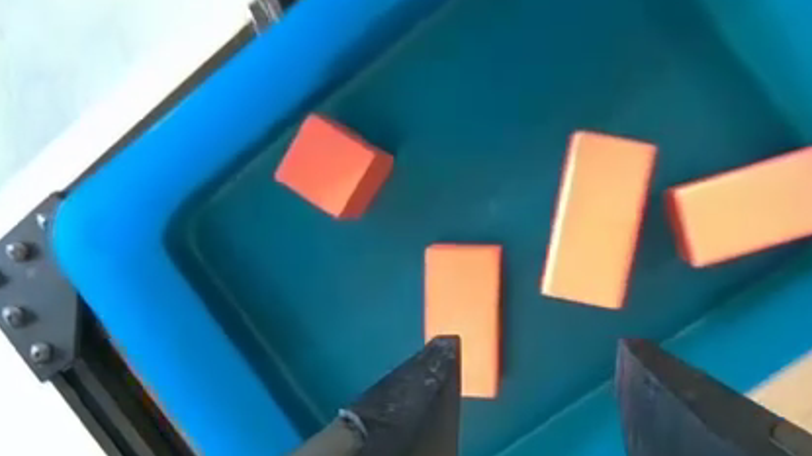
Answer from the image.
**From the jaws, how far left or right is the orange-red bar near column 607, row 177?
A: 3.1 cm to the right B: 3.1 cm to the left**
A

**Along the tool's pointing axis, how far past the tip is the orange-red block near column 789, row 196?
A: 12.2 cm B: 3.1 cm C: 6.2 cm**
A

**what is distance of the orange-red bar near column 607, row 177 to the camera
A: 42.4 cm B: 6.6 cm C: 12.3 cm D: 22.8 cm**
D

